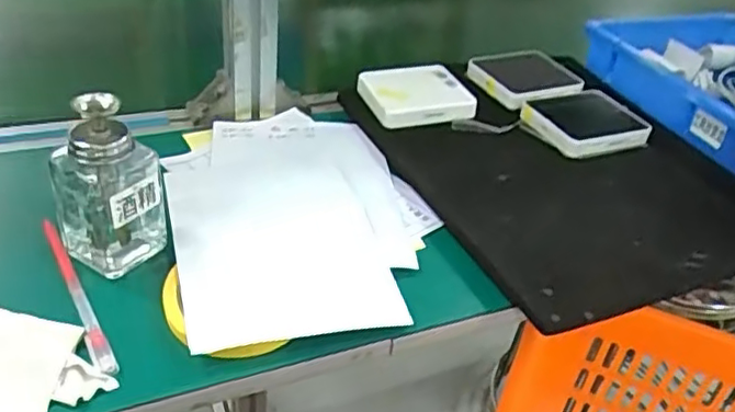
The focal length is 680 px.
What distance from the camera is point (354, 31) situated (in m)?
1.042

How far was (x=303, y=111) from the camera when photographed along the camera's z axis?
66.4 centimetres

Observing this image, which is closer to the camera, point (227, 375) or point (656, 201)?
point (227, 375)

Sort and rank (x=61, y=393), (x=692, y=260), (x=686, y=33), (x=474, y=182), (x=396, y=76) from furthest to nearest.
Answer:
(x=686, y=33) > (x=396, y=76) > (x=474, y=182) > (x=692, y=260) > (x=61, y=393)

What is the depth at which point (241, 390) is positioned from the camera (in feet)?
1.352

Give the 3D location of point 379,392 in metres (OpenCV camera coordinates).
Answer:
(0.022, 0.350, 1.269)

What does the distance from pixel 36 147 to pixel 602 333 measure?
2.078 feet

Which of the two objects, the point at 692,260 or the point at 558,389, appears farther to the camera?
the point at 558,389

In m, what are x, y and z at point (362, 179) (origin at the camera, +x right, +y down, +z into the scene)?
(-0.004, -0.023, 0.575)

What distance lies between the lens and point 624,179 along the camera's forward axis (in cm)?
58.9

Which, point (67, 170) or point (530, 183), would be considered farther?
point (530, 183)

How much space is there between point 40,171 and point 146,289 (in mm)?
159

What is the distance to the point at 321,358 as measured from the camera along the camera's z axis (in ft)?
1.394

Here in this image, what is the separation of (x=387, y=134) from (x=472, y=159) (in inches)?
3.47

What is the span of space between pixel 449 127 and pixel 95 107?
1.077 feet

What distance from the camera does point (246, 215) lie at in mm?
528

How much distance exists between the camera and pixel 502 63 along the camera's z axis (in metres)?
0.719

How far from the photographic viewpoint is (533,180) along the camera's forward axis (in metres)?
0.569

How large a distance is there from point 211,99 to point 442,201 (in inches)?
9.88

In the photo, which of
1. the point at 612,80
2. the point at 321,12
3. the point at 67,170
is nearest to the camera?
the point at 67,170

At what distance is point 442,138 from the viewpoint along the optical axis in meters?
0.623

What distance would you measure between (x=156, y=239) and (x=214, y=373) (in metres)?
0.129

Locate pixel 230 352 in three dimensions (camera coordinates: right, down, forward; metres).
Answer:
(-0.082, 0.088, 0.409)
